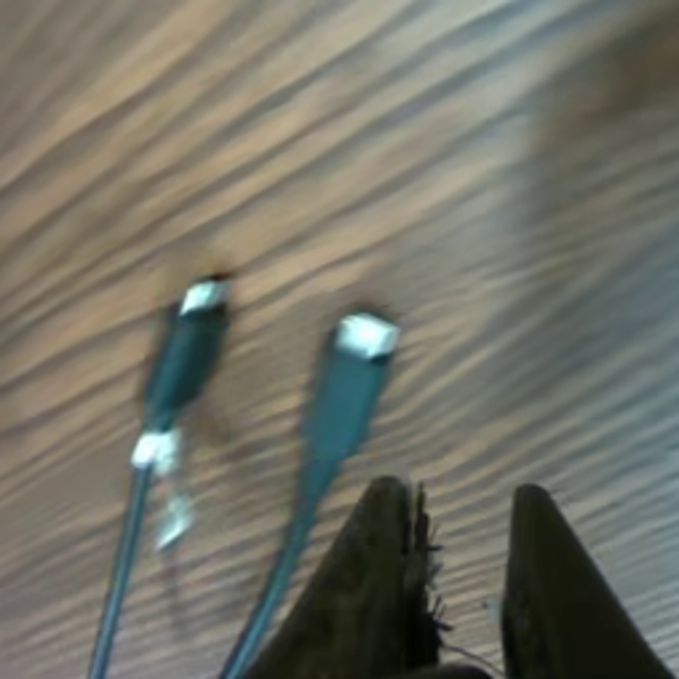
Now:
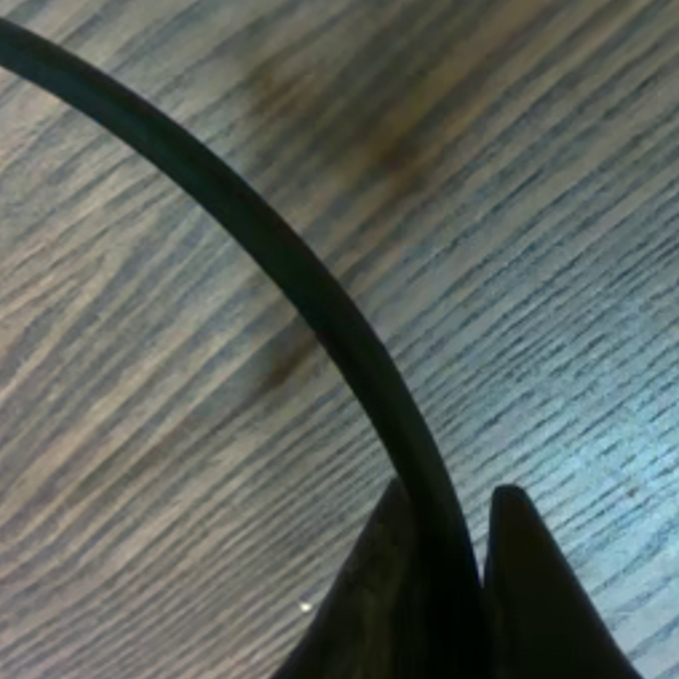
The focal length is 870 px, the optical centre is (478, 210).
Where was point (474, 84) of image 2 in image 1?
out of view
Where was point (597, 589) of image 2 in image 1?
out of view
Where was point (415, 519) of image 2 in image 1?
on the gripper
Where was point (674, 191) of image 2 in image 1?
out of view
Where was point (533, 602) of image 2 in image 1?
on the gripper
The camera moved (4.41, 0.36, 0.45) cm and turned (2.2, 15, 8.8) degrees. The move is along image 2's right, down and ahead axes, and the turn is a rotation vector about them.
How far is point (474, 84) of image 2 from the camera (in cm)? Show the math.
Match in image 1: out of view, so can't triangulate
Depth ~ 12.6 cm
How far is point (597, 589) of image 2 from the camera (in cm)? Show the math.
Match in image 1: out of view, so can't triangulate
Depth ~ 15.7 cm
